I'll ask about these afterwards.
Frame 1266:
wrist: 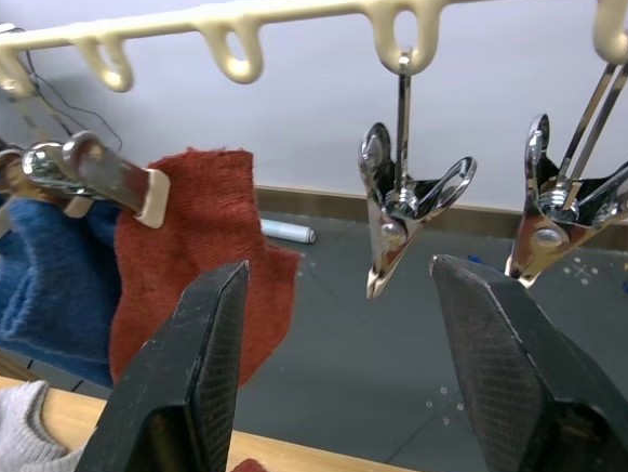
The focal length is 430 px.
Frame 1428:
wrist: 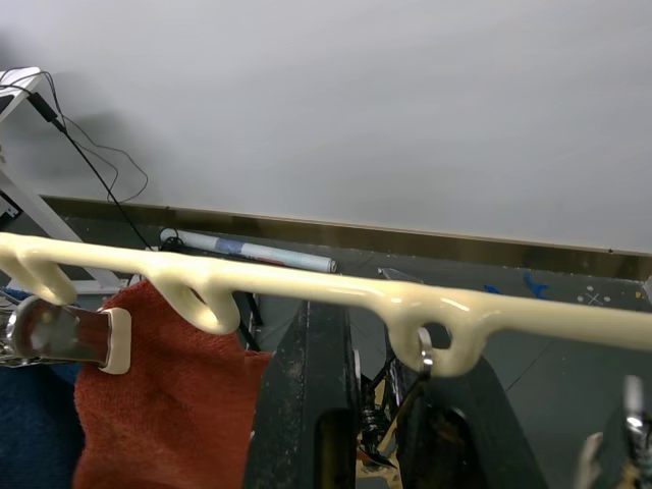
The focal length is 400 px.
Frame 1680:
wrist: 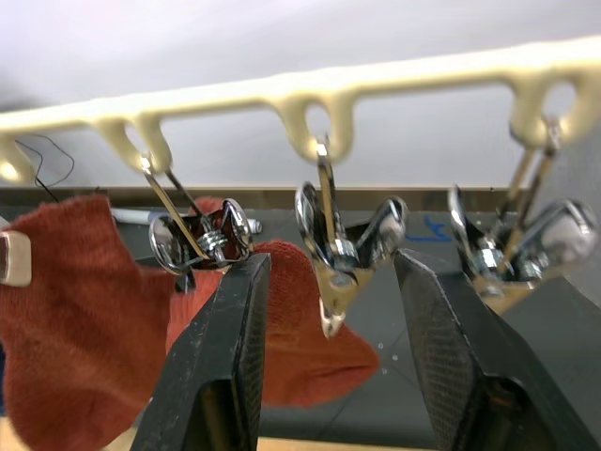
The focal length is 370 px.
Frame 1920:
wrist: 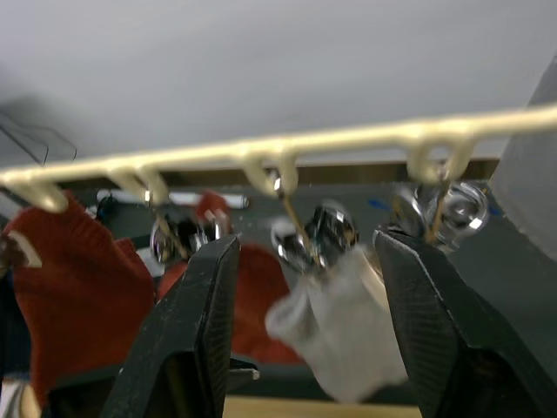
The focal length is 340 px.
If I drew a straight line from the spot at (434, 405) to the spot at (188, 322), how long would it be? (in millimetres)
51 millimetres
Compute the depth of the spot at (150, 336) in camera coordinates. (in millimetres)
61 millimetres
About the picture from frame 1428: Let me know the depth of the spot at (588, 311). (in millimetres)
64 millimetres
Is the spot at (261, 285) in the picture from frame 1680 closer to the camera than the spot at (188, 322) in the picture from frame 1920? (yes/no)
No
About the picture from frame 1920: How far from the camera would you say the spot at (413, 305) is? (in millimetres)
76 millimetres
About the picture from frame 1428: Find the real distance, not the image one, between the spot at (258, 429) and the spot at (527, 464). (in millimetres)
41 millimetres
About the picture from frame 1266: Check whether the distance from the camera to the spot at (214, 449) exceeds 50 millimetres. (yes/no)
Yes
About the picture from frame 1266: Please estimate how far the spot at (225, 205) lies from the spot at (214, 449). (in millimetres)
121 millimetres
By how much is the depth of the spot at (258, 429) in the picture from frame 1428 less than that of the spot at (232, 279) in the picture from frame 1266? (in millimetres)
27 millimetres
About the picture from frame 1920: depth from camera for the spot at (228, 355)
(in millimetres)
79 millimetres
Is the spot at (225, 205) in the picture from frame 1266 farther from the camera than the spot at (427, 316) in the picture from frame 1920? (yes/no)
Yes
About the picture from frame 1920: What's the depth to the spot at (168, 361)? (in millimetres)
58 millimetres
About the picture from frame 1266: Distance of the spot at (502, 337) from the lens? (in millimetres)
72 millimetres
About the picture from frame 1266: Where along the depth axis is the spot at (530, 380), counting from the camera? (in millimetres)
64 millimetres
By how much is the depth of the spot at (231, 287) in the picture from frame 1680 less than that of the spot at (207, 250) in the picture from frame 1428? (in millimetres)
1113 millimetres
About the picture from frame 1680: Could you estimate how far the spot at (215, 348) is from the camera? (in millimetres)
63 millimetres
